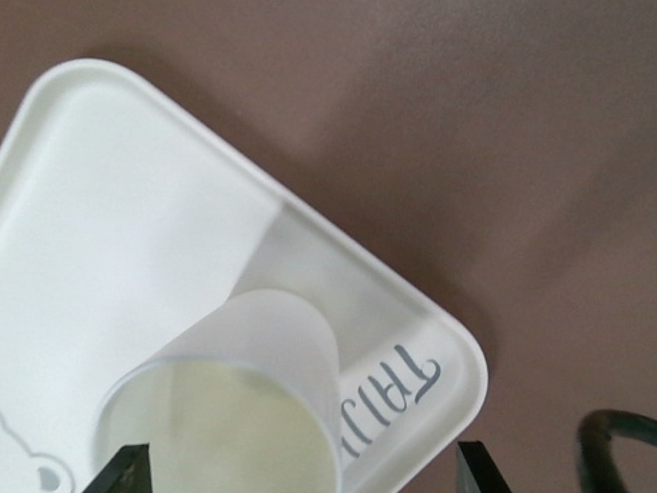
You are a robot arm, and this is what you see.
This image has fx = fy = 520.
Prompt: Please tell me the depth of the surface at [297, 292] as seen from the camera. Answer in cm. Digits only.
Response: 22.1

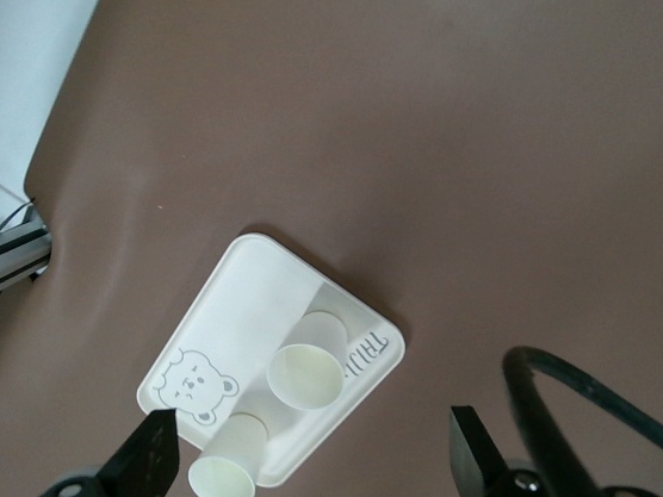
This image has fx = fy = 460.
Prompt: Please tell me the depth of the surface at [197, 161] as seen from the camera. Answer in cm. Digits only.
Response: 46.8

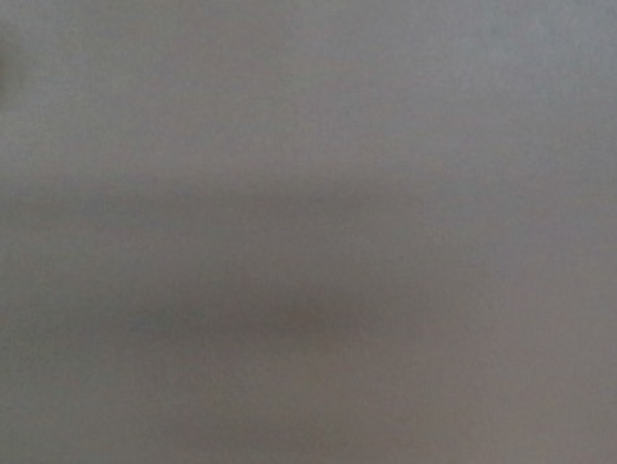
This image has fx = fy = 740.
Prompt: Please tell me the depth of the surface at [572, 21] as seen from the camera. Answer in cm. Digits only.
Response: 54.3

